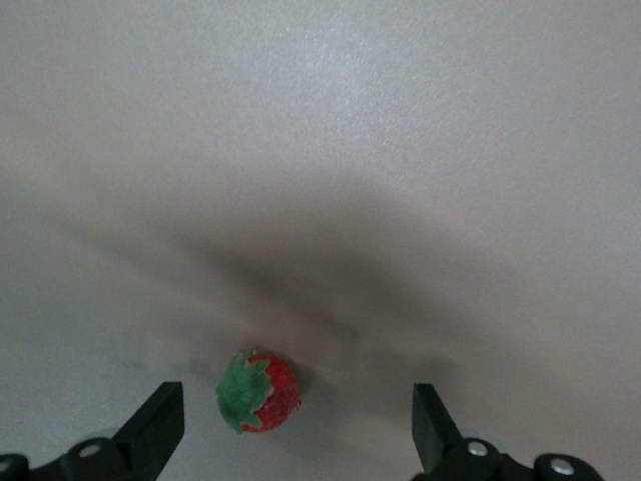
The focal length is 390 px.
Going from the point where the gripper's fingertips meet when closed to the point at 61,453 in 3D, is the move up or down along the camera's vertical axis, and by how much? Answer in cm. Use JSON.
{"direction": "down", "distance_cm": 3.6}

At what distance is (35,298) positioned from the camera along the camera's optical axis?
16.4 centimetres

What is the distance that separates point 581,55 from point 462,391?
5.67 inches

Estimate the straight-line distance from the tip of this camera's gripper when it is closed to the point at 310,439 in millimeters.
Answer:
33

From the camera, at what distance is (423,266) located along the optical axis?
162 millimetres

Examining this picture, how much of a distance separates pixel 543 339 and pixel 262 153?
144 mm

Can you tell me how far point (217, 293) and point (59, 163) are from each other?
0.080m

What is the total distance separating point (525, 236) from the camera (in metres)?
0.159

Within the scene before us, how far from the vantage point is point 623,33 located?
142 millimetres

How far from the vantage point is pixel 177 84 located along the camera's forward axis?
0.477 feet

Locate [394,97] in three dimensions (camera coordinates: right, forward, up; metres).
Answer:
(0.027, 0.147, 0.056)

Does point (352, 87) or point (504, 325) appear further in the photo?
point (504, 325)

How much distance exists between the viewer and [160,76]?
14.5 cm

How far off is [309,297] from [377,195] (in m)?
0.050

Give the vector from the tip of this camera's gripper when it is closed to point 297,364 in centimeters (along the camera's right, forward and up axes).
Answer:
(-0.1, 0.7, 1.0)

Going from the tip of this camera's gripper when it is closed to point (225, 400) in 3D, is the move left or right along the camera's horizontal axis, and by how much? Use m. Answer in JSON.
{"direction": "left", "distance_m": 0.029}

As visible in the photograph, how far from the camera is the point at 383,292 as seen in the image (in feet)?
0.538

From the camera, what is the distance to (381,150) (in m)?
0.151

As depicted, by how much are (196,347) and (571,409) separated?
172mm

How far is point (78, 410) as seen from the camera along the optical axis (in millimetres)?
177

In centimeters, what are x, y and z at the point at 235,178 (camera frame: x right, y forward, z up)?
(-3.5, 15.3, 2.6)

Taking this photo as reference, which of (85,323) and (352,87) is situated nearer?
(352,87)

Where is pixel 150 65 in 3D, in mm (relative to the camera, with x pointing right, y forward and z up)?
(-65, 144, 67)
